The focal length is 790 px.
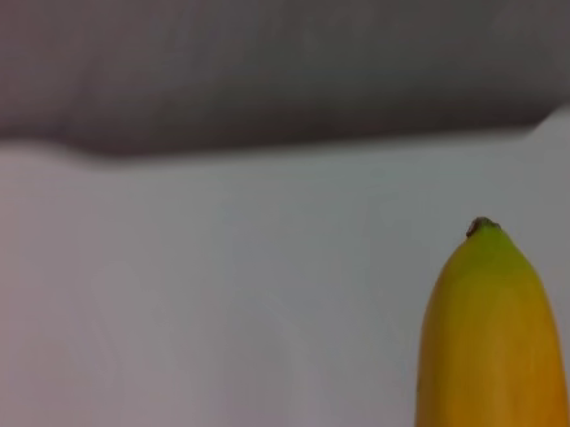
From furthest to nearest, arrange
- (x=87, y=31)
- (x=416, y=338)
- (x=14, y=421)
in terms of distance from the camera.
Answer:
(x=87, y=31), (x=416, y=338), (x=14, y=421)

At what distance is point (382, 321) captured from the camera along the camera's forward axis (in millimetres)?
403

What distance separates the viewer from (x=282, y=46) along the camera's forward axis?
501mm

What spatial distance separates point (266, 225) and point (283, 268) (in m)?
0.032

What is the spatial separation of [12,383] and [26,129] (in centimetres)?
19.3

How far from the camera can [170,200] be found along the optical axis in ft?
1.447

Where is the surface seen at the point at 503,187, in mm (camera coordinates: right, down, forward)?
(138, -16, 498)

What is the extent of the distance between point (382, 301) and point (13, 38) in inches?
9.84

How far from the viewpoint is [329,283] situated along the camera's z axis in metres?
0.416

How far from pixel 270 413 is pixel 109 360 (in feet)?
0.250

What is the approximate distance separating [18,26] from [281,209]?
177 mm

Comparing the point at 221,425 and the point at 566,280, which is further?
the point at 566,280

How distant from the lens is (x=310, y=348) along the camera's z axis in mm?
384

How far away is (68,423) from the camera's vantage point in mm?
335

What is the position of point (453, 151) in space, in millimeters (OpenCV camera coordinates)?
(111, -41, 516)

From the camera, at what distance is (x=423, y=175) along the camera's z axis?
49.4cm

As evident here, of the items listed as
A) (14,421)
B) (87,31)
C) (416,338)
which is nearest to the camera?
(14,421)

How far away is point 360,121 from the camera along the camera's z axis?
565 millimetres

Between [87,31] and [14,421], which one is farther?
[87,31]

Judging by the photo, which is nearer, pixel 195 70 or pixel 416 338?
pixel 416 338

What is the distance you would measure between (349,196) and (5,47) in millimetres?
213

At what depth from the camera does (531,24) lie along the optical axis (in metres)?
0.548

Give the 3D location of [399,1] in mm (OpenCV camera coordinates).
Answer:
(73, -136, 503)
